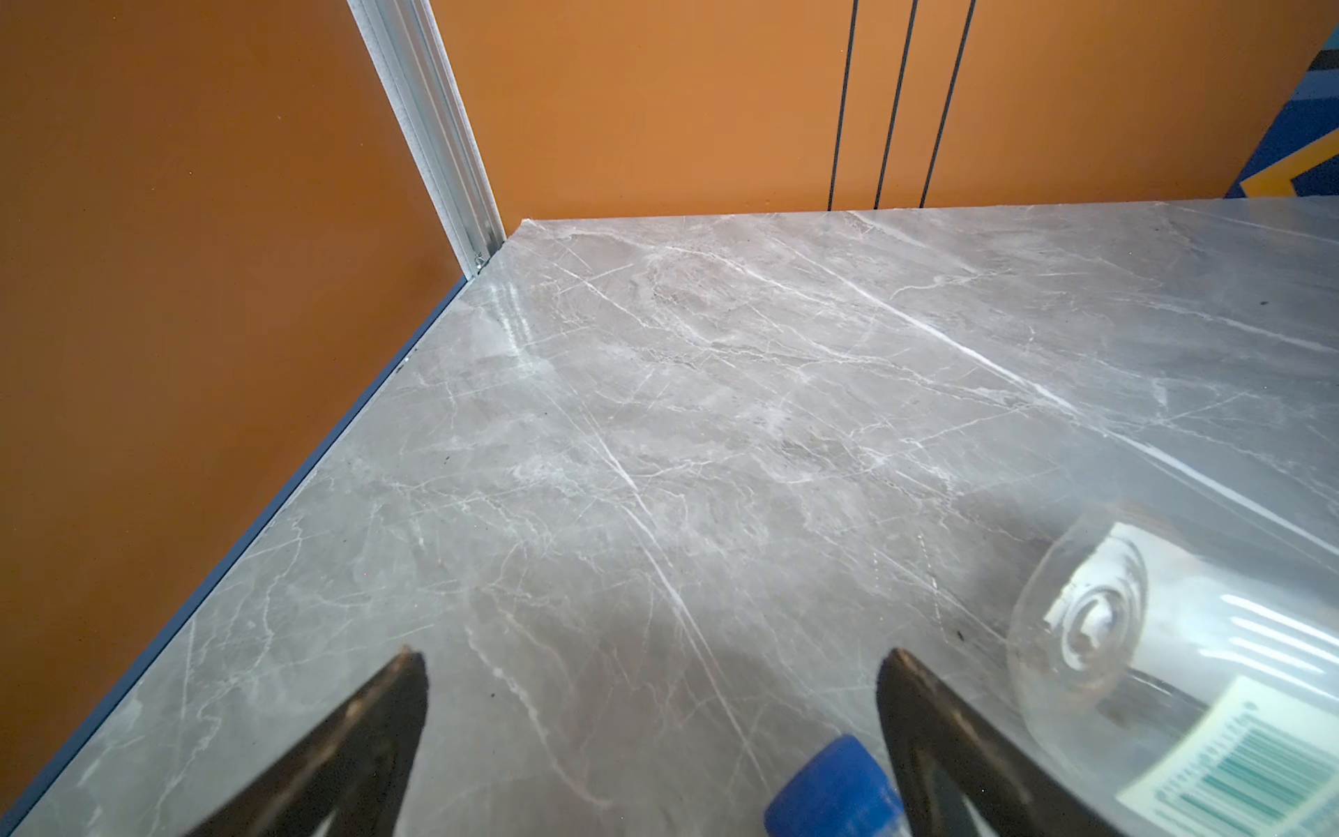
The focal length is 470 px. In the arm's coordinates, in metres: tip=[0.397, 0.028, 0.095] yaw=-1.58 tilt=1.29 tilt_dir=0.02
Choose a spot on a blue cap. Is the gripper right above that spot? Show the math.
Blue cap: at (834, 790)
Where the gripper would land: (677, 782)
Gap right in the image: about 0.040 m
Gap up in the image: about -0.011 m
Image right, in the arm's axes = (cos(yaw), sin(yaw)) = (cos(-1.58), sin(-1.58)) = (-0.009, -1.000)
Image up, in the arm's axes = (-sin(yaw), cos(yaw)) = (1.000, -0.009)
Move = gap right * image right + gap up * image up = 0.040 * (-0.009, -1.000) + (-0.011) * (1.000, -0.009) = (-0.011, -0.040) m
Goal = tip + move = (0.397, 0.028) + (-0.011, -0.040) = (0.386, -0.012) m
Distance to move = sqrt((-0.011)^2 + (-0.040)^2) = 0.041 m
Lined up (within 0.02 m)? 0.041 >= 0.02, so no
